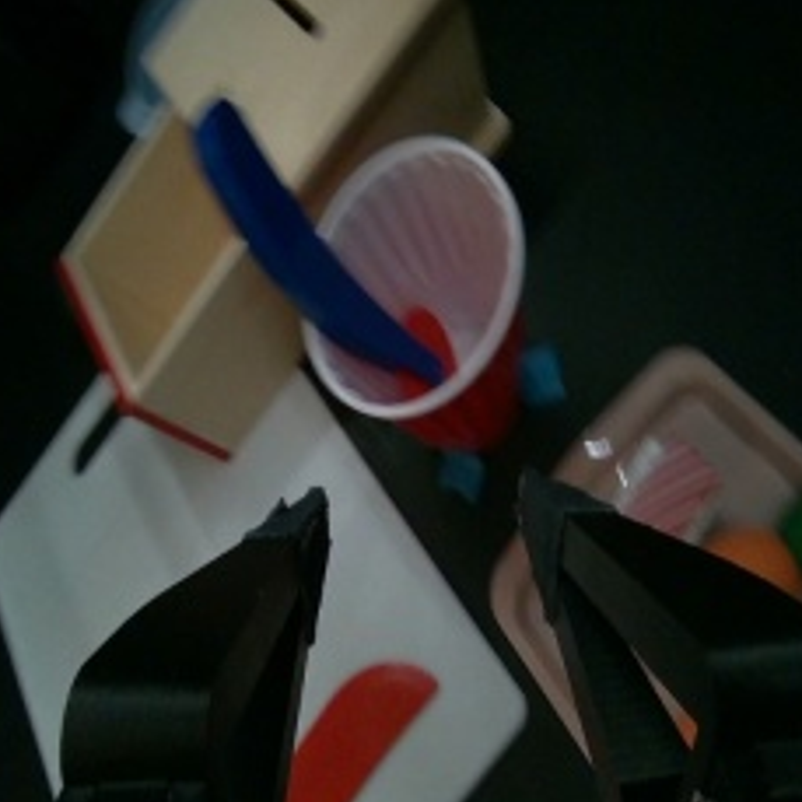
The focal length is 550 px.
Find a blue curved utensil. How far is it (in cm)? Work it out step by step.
Pixel: (281, 239)
Edge pixels: (278, 282), (326, 242)
Apparent size = sqrt((326 - 278)^2 + (282 - 242)^2) = 62 px
Physical size ≈ 2.5 cm
Distance = focal length * physical size / apparent size = 550 * 2.5 / 62 = 22.2 cm
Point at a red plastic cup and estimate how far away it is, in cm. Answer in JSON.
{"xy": [422, 260], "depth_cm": 28.7}
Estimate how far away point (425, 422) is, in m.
0.24
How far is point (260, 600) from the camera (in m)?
0.09
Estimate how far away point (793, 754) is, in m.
0.07
